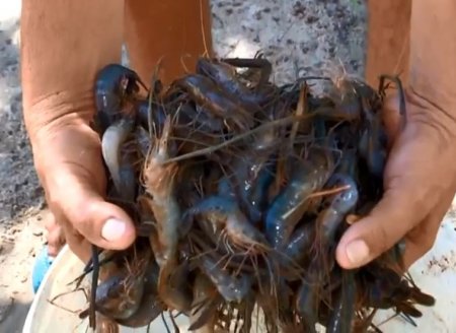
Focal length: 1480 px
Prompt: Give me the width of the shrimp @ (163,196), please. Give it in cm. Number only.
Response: 2.0

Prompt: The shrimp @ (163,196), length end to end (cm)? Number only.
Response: 10.5

